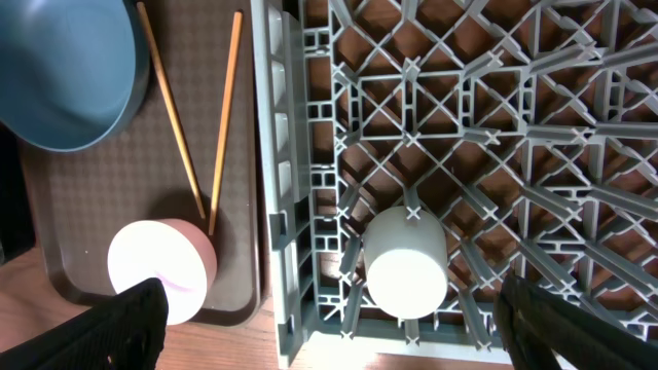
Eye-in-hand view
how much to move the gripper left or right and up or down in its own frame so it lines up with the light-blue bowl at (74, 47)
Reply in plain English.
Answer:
Go 289 millimetres left and 56 millimetres up.
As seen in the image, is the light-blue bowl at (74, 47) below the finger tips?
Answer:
No.
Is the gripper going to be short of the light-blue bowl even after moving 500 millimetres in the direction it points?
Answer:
No
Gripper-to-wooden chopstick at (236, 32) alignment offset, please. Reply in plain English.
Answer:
92 millimetres left and 71 millimetres up, roughly.
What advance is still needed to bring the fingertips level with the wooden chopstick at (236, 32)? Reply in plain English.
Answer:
That'd be 297 millimetres.
